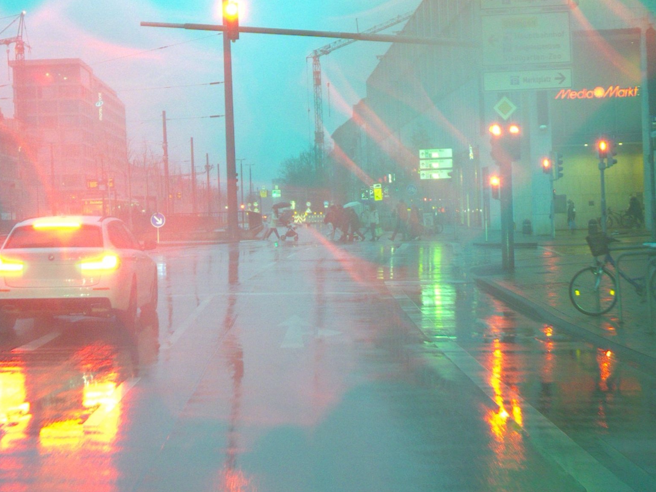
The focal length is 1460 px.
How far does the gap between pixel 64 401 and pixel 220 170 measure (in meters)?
44.2

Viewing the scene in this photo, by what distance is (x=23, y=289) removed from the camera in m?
18.3

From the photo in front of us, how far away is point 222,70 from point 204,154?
3.57m

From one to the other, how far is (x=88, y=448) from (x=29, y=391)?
1.03m

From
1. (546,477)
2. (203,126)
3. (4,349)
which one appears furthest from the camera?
(203,126)

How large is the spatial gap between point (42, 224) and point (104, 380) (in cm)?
230

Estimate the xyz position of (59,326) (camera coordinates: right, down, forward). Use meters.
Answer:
(-3.37, 1.01, 18.34)

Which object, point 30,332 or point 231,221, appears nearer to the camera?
point 30,332

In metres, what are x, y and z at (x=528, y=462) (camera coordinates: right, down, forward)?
(4.53, 4.87, 33.09)

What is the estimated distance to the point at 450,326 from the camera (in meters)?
79.2

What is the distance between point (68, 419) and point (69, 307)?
4.58 ft

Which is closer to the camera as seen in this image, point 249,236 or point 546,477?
point 546,477

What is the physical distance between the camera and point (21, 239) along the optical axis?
18.3 metres

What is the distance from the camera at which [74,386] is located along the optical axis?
18349mm

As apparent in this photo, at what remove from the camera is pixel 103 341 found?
60.4 feet

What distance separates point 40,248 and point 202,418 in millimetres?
2935

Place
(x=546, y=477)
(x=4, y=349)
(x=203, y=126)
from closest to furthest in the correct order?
(x=4, y=349), (x=546, y=477), (x=203, y=126)

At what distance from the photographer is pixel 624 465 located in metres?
32.7

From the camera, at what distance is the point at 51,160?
1829 cm

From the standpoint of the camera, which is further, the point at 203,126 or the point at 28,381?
the point at 203,126

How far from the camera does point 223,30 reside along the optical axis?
108 feet

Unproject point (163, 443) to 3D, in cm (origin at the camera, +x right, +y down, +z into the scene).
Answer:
(-204, 243, 1817)

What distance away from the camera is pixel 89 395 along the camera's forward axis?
1829 centimetres
